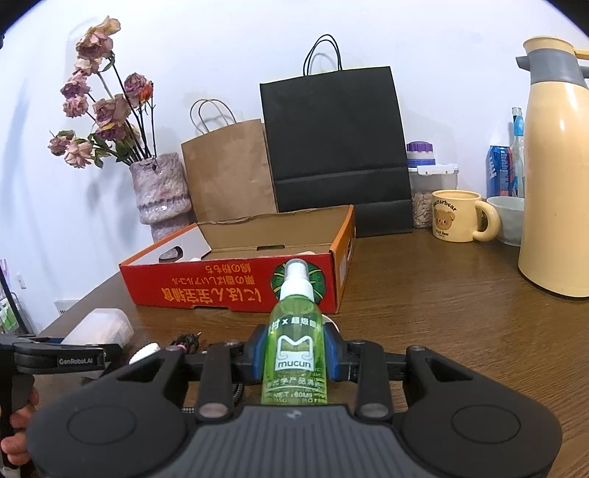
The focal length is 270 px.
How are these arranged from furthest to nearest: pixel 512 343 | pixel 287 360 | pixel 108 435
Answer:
pixel 512 343 > pixel 287 360 > pixel 108 435

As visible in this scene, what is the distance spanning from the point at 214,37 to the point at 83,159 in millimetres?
424

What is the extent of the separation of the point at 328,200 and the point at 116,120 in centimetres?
46.2

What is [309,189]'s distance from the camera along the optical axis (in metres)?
0.496

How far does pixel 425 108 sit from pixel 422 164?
178mm

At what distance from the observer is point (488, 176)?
1.694 ft

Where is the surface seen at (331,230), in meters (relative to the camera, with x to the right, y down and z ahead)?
(0.064, -0.063, 0.481)

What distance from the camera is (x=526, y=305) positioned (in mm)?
218

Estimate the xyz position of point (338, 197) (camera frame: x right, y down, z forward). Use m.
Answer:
(0.079, -0.127, 0.493)

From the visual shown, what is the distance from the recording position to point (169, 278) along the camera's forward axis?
1.091 ft

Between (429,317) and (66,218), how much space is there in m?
1.131

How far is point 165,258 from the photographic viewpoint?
457 mm

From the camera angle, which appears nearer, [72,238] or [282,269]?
[282,269]

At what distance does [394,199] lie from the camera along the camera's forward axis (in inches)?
18.70

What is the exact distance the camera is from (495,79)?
1.356 feet

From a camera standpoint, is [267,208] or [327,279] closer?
[327,279]

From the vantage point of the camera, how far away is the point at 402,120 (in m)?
0.514

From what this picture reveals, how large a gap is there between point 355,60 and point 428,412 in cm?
65.3

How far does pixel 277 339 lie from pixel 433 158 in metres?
0.497

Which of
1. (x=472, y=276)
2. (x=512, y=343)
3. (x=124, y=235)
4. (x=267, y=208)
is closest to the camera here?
(x=512, y=343)

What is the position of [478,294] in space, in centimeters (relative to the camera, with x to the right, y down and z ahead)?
(20.9, 3.3, 26.3)

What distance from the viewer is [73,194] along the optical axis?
70.0 cm
